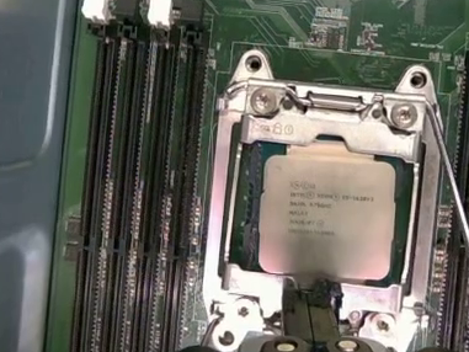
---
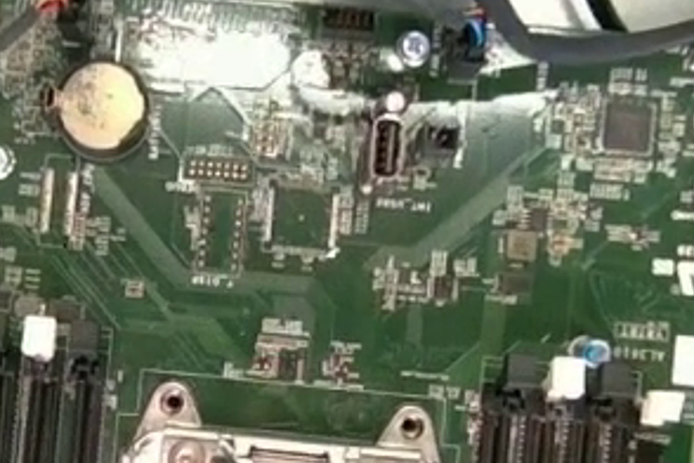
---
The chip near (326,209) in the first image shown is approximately 1.7 in in width.
